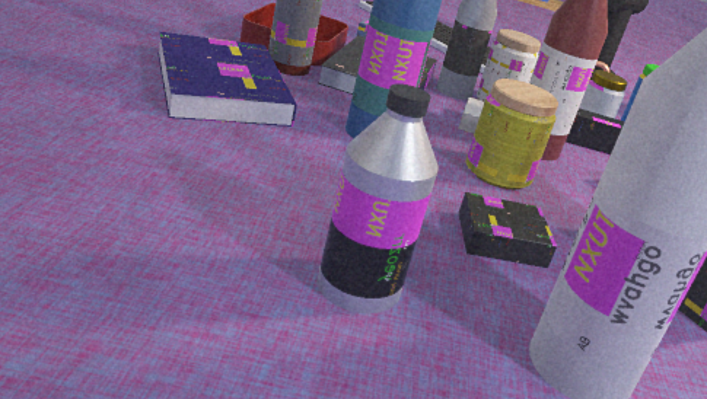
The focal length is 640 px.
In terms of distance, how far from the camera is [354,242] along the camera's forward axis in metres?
0.480

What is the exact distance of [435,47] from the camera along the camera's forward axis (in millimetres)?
1228

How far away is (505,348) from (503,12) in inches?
55.47

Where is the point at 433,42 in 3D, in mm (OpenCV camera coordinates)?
(157, -307, 1229)

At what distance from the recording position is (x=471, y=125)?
882 millimetres

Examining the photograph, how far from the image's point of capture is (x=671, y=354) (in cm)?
53.5

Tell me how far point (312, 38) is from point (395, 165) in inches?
20.33

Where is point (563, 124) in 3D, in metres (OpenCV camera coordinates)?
(0.284, -0.102, 0.833)

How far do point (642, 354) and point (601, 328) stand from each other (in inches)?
1.60

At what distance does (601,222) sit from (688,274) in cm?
6.8

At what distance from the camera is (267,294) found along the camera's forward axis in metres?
0.508

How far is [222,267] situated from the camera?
52.8cm

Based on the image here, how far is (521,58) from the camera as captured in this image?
942 mm

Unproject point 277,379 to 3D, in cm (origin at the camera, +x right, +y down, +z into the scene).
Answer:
(-4.8, 11.8, 43.7)

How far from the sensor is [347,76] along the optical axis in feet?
2.979

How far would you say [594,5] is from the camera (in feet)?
2.500
